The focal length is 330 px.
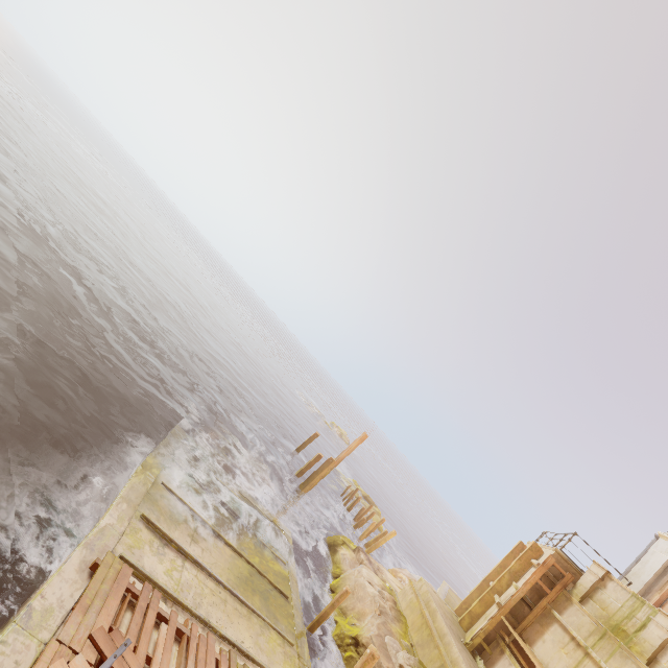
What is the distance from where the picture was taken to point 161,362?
1975cm

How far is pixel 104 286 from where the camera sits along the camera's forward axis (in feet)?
70.5

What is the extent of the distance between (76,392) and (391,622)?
1430 centimetres

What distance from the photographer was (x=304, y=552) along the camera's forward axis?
54.5ft

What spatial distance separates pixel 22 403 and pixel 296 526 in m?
14.0

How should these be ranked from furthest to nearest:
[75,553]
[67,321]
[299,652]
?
[67,321], [299,652], [75,553]

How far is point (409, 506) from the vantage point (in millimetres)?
72875

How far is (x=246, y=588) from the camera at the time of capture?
31.8 feet

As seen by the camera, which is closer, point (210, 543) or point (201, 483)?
point (210, 543)

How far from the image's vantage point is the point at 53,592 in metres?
5.47

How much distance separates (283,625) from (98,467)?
707 centimetres

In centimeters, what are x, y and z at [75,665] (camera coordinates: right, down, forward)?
(-351, 450, 454)

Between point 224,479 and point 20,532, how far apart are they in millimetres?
7689

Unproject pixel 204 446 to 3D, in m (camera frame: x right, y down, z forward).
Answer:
(-5.85, 5.05, 15.05)

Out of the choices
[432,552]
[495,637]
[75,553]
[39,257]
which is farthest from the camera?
[432,552]

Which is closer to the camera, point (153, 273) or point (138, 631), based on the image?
point (138, 631)

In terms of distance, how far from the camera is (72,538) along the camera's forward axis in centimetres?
720

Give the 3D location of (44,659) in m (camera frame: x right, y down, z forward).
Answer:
(-3.79, 4.25, 4.37)

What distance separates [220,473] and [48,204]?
2485cm

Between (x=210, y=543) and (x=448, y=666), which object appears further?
(x=448, y=666)

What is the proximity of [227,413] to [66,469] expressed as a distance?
13.7m

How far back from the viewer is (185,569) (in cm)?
833

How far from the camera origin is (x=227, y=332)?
47.1 meters
